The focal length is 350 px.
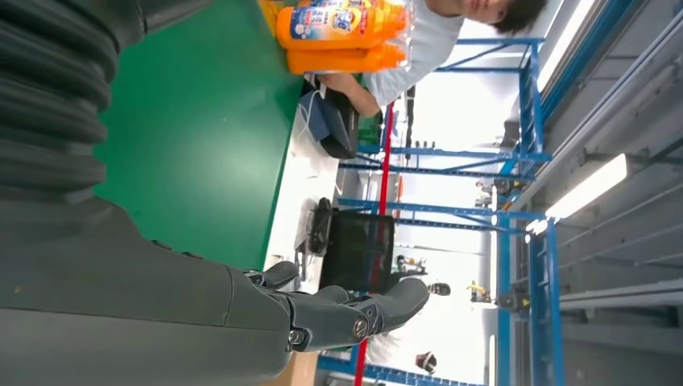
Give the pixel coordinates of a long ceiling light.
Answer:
(588,189)

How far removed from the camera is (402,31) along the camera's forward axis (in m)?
0.681

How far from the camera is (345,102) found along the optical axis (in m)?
1.126

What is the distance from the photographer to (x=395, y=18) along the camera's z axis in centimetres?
65.1
